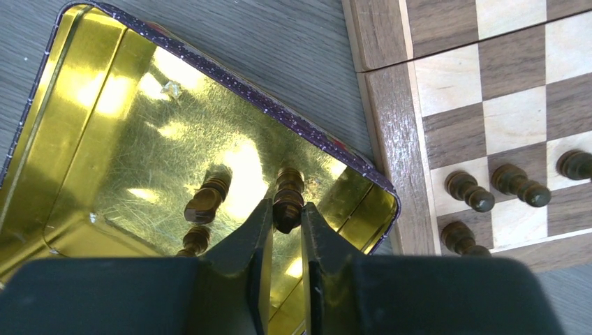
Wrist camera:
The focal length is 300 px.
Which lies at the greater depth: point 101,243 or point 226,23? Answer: point 101,243
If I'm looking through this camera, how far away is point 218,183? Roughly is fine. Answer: about 18 cm
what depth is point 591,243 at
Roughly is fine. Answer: about 18 cm
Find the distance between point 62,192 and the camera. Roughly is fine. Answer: about 19 cm
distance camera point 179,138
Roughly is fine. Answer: about 18 cm
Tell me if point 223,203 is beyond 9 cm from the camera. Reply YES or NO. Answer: YES
